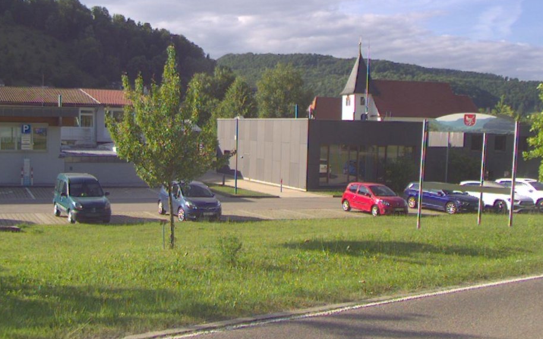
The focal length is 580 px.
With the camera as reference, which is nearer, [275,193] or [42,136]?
[275,193]

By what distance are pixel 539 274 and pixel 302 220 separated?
585 inches

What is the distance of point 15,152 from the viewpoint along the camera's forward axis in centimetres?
3455

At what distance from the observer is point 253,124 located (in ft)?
160

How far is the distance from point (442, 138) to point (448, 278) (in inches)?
1768

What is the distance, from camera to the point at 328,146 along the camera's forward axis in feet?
145

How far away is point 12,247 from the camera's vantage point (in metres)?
12.2

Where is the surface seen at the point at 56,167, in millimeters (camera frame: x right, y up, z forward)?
(-13770, 123, 35891)

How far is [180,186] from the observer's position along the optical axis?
1330cm

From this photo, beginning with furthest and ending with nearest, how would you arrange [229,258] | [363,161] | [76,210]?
[363,161] > [76,210] > [229,258]

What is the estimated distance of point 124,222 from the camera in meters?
21.1

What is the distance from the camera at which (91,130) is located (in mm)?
54145

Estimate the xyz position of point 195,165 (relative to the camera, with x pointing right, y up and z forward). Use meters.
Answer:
(-1.74, 0.08, 13.12)

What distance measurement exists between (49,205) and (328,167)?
76.6ft

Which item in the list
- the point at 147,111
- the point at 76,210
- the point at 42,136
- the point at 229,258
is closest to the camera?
the point at 229,258

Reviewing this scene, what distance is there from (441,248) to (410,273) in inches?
188

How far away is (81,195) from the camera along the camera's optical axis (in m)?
21.9

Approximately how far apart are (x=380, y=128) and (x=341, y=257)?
119 ft

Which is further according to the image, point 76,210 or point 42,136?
point 42,136

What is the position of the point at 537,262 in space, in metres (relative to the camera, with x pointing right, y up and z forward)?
(3.90, -1.33, 9.64)

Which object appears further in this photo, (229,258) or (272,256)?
(272,256)

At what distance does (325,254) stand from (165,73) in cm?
536

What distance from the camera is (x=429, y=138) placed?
173 ft
